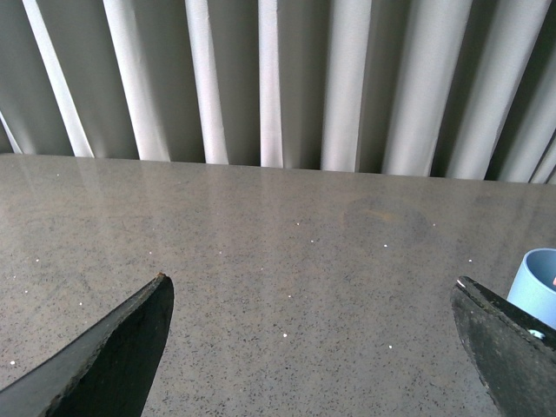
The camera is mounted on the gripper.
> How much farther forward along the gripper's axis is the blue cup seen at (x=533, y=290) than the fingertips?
Approx. 15.6 centimetres
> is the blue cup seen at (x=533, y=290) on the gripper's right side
Yes
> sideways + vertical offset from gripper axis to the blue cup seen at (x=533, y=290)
Right 22.3 centimetres; down 14.6 centimetres
